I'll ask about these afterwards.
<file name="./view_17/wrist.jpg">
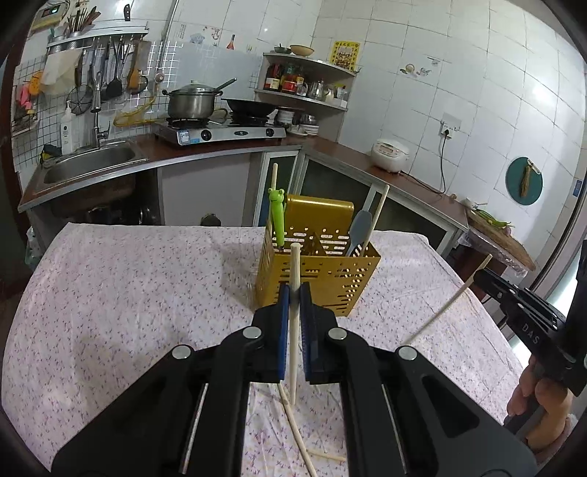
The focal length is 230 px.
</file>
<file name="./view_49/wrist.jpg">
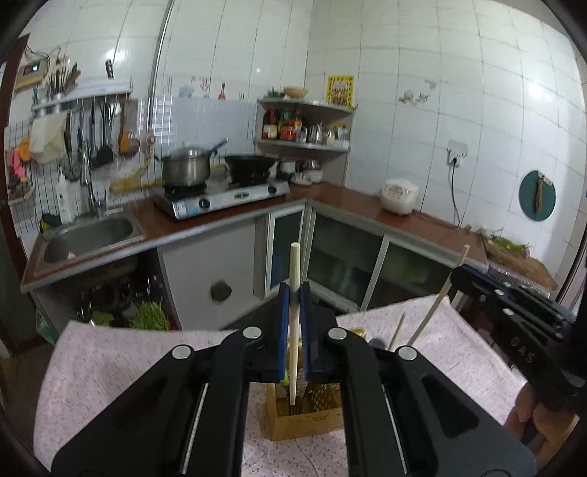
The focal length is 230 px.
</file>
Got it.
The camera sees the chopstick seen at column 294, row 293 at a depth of 12.2 cm.
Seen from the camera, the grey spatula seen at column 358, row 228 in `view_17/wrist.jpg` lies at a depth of 33.6 cm.
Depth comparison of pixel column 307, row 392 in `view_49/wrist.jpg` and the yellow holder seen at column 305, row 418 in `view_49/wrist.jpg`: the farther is pixel column 307, row 392 in `view_49/wrist.jpg`.
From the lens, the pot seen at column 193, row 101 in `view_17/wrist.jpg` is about 85.5 cm away.
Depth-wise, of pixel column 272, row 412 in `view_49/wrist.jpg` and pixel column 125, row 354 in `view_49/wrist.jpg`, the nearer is pixel column 272, row 412 in `view_49/wrist.jpg`.
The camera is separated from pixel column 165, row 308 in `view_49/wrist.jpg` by 92.6 cm.
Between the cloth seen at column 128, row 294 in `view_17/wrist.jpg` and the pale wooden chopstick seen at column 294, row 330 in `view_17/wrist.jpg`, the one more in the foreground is the pale wooden chopstick.
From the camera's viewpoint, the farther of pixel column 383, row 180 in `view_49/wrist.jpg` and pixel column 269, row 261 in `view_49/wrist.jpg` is pixel column 383, row 180 in `view_49/wrist.jpg`.
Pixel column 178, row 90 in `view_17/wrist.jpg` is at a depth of 79.5 cm.
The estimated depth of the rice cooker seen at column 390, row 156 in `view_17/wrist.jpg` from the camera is 124.0 cm.
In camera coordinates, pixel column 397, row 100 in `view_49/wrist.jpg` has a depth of 131.7 cm.
